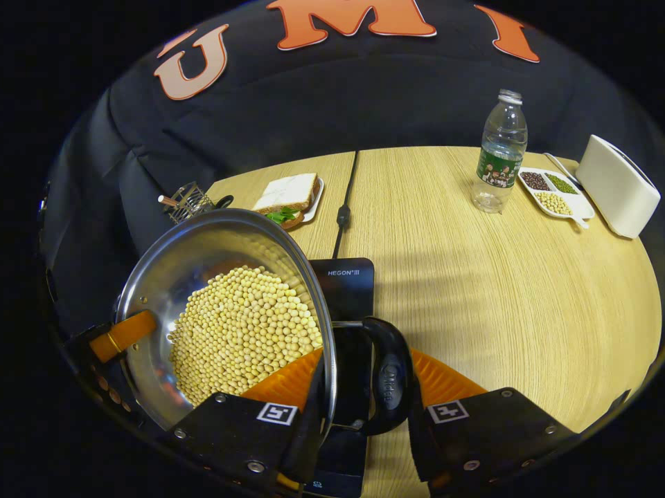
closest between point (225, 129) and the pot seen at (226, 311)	The pot seen at (226, 311).
